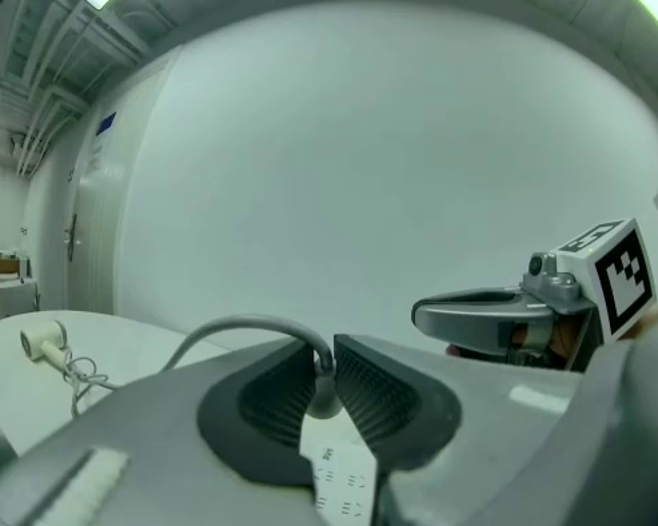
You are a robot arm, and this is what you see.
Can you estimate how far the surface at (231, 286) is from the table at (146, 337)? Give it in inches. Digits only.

13.1

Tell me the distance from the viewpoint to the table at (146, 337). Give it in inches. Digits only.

18.7

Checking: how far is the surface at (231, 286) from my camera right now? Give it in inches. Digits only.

21.0

